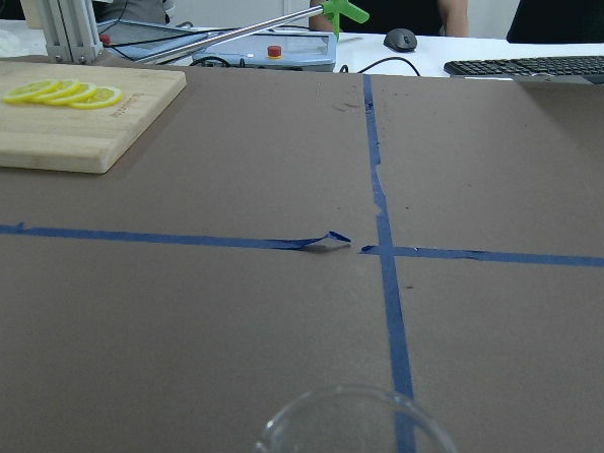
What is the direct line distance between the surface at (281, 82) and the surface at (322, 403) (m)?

Just about 0.478 m.

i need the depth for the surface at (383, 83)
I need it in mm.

Roughly 625 mm.

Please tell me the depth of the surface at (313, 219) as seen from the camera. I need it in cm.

That's 36.1 cm.

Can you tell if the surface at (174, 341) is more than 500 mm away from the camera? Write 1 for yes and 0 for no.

0

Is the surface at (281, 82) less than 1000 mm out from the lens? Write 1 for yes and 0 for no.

1

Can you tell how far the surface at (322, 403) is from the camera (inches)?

Roughly 9.0 in from the viewpoint.

